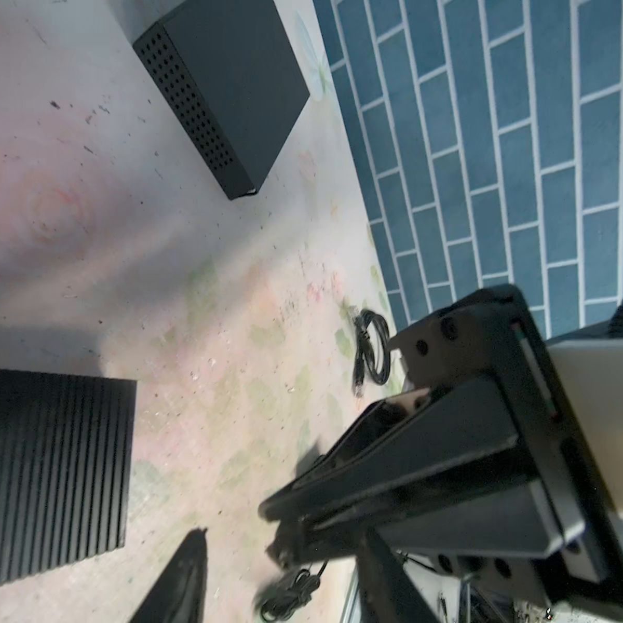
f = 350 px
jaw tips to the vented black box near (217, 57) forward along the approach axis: 0.22 metres.
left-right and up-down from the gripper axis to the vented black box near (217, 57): Left 0.04 metres / up 0.14 metres.
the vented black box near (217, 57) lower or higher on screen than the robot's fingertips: Higher.
